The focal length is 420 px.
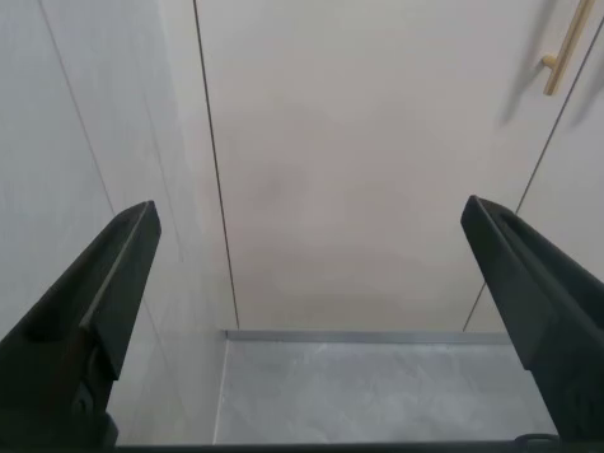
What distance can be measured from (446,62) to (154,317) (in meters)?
0.399

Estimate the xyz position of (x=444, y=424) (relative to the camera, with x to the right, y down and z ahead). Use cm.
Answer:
(24.4, 34.1, 72.2)

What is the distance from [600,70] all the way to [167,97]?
456 millimetres

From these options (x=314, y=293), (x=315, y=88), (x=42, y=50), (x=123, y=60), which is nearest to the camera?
(x=42, y=50)

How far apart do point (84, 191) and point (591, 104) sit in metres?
0.523

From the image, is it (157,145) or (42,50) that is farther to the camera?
(157,145)

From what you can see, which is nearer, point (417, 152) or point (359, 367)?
point (417, 152)

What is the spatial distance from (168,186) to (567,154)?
475 millimetres

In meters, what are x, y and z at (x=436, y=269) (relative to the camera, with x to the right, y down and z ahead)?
(0.206, 0.066, 0.649)

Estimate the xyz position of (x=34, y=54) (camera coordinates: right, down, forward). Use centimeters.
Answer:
(-14.8, -9.6, 22.4)

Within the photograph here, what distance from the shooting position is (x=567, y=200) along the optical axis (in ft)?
1.861

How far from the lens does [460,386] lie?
0.769 meters

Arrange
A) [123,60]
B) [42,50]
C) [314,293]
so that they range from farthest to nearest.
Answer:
[314,293] → [123,60] → [42,50]

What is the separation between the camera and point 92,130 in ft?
0.935

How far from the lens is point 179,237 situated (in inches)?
19.20

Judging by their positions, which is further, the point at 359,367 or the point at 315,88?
the point at 359,367

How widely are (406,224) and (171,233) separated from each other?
1.044 ft

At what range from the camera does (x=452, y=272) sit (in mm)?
656

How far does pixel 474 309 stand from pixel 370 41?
49.3 centimetres

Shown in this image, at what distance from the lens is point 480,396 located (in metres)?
0.758

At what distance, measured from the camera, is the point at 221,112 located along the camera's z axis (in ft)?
1.550

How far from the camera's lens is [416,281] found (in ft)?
2.194

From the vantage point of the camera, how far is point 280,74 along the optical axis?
44.6 cm
